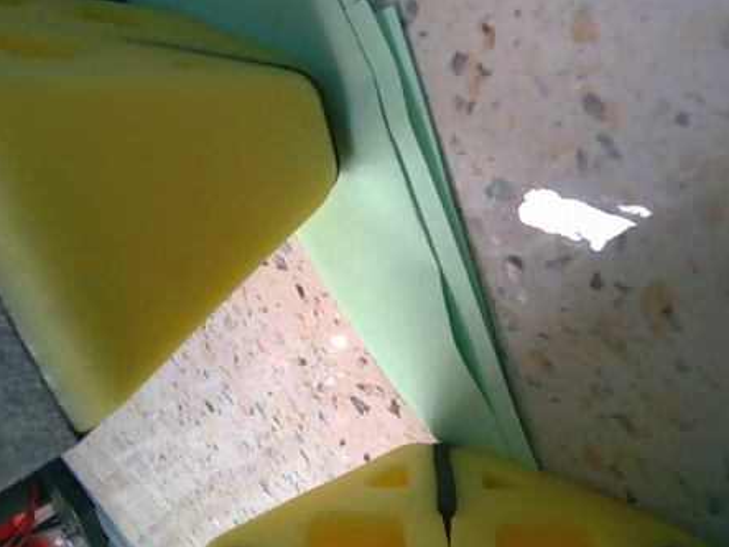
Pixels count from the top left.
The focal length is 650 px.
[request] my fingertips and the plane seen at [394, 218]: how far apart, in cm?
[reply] 4.0
